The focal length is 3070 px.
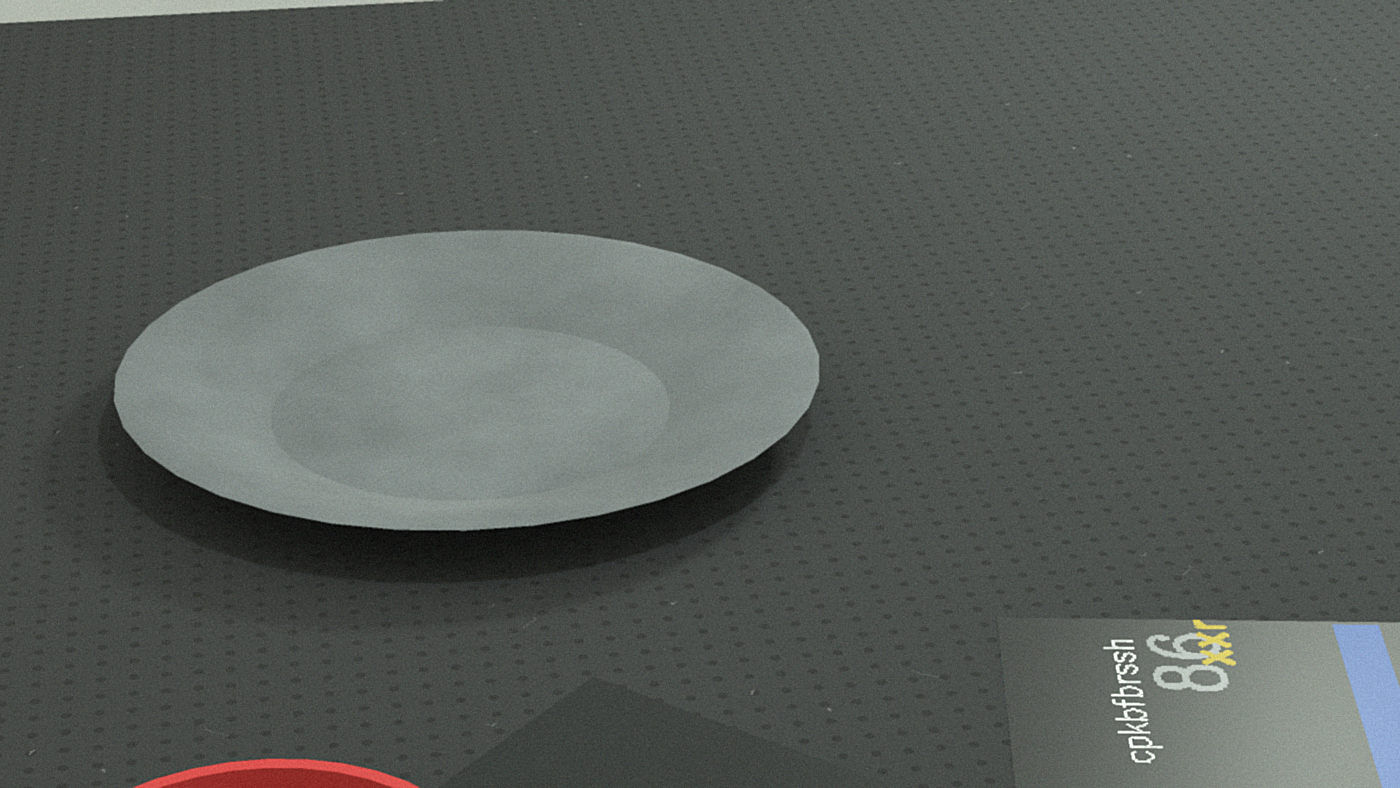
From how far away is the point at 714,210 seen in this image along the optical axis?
1.095 metres

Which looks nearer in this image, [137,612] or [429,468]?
[137,612]

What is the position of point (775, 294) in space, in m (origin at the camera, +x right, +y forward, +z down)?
(0.025, 1.028, -0.033)

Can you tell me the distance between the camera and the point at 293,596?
844 mm

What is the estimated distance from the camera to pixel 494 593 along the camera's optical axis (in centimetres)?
84.5

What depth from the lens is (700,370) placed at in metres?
0.955

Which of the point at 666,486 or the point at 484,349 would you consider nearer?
the point at 666,486

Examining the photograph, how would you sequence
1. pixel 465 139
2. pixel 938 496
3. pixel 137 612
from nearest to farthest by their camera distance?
pixel 137 612
pixel 938 496
pixel 465 139

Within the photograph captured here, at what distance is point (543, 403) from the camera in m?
0.944

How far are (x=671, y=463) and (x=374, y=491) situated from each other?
87 millimetres

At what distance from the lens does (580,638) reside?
823 mm

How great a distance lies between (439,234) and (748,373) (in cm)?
14.1

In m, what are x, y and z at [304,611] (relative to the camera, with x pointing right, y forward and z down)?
(-0.108, 0.836, 0.059)

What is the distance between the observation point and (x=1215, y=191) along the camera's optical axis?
111.0cm

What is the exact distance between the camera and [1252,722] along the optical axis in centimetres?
78.2

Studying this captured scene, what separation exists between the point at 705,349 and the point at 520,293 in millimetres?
76

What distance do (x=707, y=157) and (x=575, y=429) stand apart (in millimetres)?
240
